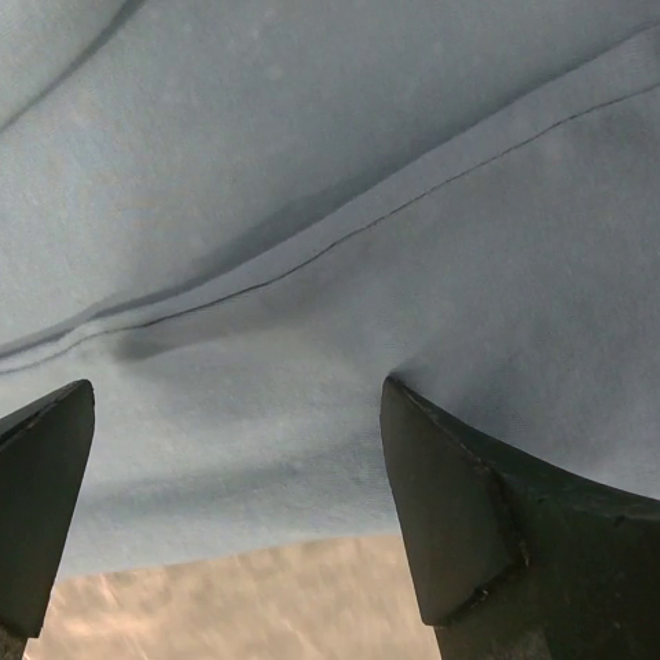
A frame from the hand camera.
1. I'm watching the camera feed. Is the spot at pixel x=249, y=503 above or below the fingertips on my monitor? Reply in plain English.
The spot at pixel x=249, y=503 appears below the fingertips in the photo.
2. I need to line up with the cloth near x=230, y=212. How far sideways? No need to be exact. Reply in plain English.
The horizontal offset in the image from the tool tip to the cloth is 1 mm to the left.
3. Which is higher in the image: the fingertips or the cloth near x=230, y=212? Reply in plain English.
The cloth near x=230, y=212 is higher in the image.
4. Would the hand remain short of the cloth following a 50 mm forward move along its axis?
no
